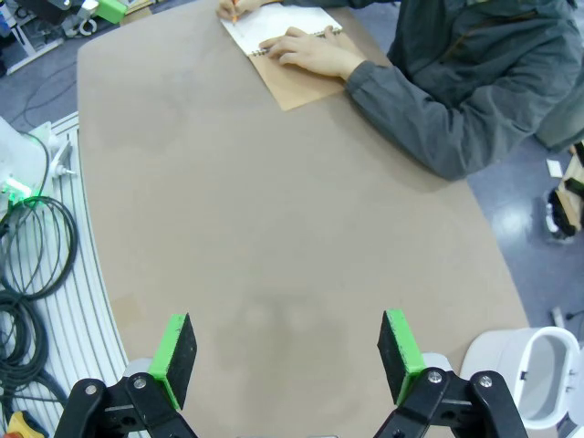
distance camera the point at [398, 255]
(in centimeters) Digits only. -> 46
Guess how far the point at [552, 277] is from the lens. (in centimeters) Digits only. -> 140
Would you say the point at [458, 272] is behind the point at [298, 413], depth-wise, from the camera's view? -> yes
